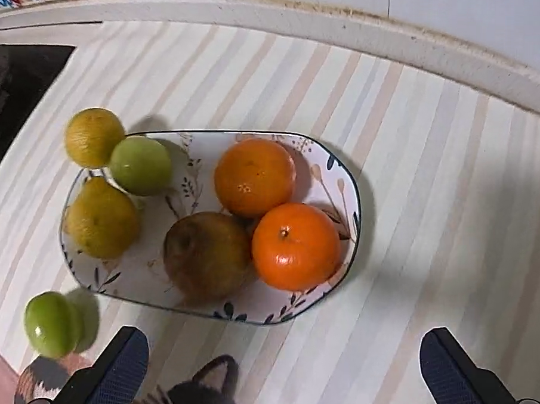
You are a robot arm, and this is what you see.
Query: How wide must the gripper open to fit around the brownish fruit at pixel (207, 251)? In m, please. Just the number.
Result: 0.061
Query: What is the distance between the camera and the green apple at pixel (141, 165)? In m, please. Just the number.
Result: 0.283
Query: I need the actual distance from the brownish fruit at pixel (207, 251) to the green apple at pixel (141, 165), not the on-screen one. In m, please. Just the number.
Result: 0.105
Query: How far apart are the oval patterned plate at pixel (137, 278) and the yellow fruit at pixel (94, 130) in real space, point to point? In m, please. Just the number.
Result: 0.133
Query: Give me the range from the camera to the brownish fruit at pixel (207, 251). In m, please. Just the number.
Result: 0.237
